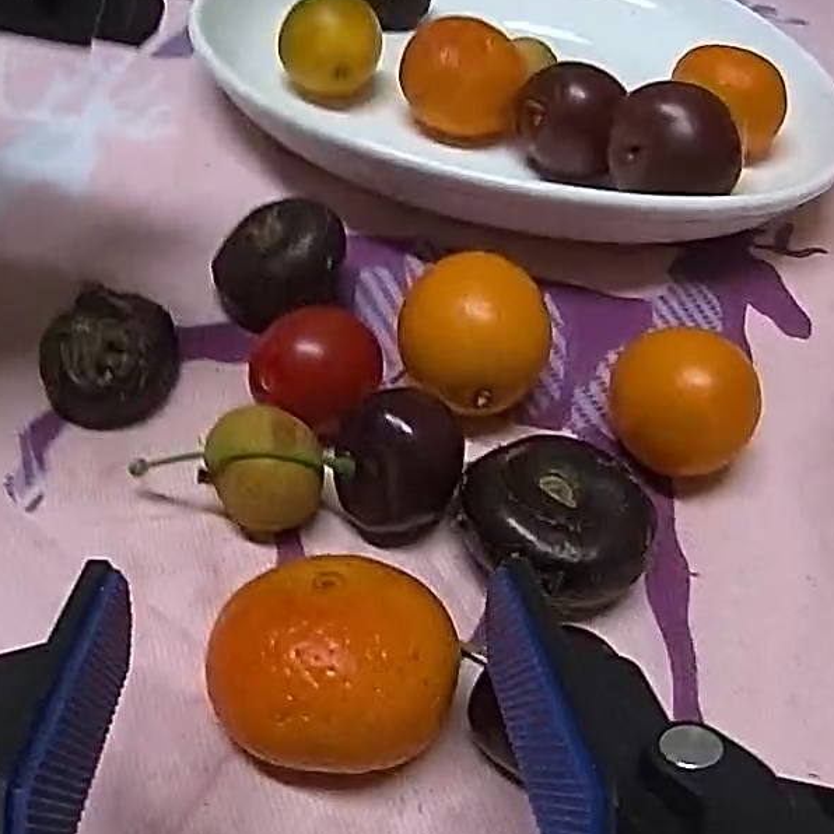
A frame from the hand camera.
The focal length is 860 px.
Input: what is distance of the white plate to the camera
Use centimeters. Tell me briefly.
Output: Along the camera's viewing axis, the white plate is 36 centimeters out.
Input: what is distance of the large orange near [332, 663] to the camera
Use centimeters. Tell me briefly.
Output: Along the camera's viewing axis, the large orange near [332, 663] is 13 centimeters out.
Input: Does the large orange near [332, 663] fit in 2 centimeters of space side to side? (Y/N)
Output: N.
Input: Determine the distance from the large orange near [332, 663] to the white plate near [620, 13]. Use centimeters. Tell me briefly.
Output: distance from the large orange near [332, 663] to the white plate near [620, 13] is roughly 34 centimeters
